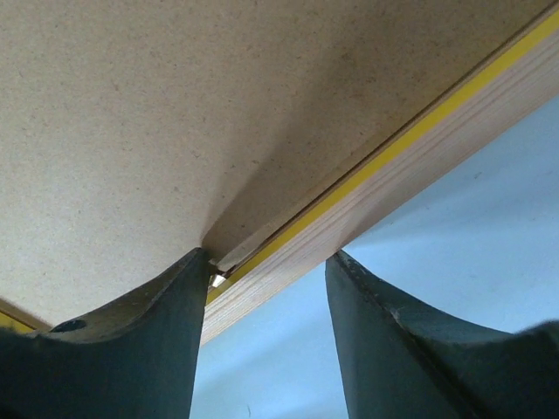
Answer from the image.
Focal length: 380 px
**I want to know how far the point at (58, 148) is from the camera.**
The depth is 12.8 cm.

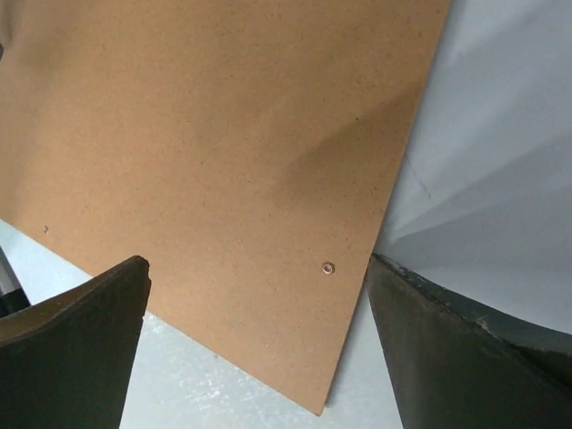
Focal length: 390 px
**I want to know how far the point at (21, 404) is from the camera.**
The depth is 6.6 cm.

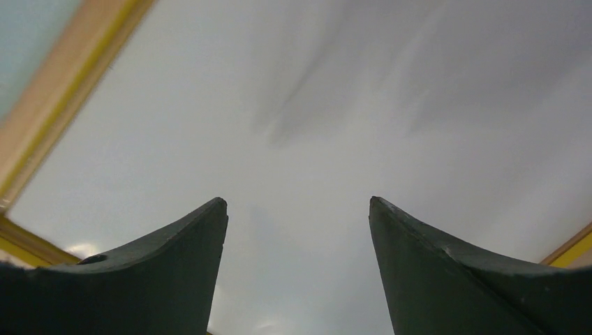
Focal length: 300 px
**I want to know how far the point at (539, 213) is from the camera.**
The depth is 21.3 cm.

